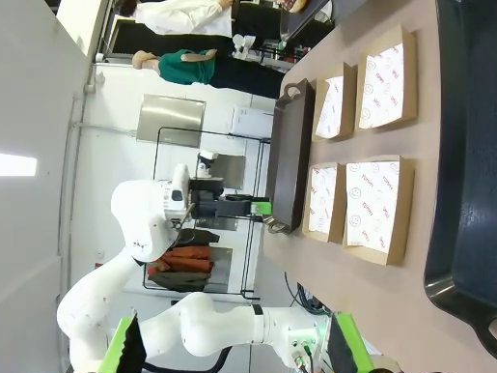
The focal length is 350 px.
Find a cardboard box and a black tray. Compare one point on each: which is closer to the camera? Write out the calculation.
Cardboard box: at (326, 189), depth ≈ 64.6 cm
Black tray: at (481, 262), depth ≈ 28.4 cm
Compare the depths: 28.4 < 64.6
Closer to the camera: black tray
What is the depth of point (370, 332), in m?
0.480
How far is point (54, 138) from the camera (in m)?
3.234
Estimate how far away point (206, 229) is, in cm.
415.2
